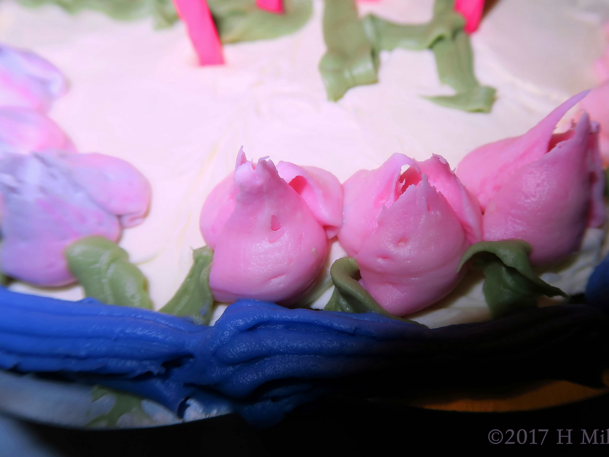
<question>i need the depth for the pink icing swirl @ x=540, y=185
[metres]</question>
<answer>0.110</answer>
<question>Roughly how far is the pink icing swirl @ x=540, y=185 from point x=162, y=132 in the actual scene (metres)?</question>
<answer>0.093</answer>
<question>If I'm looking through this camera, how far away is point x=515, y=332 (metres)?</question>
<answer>0.108</answer>
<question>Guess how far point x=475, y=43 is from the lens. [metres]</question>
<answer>0.161</answer>
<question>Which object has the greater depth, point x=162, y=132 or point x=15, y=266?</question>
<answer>point x=162, y=132</answer>
